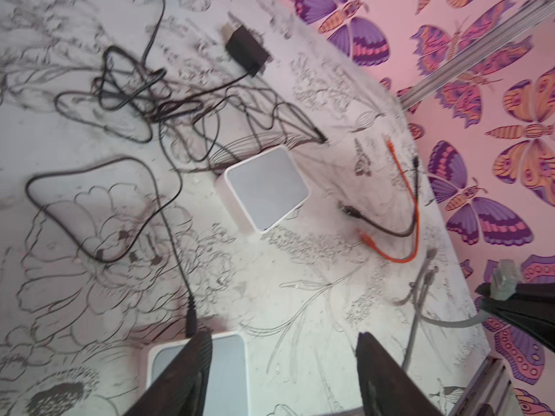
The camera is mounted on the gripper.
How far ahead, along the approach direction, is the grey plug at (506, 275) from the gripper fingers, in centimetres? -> 5.5
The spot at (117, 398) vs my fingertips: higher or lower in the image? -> lower
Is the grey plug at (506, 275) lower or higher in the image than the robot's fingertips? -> higher
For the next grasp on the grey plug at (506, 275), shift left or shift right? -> right
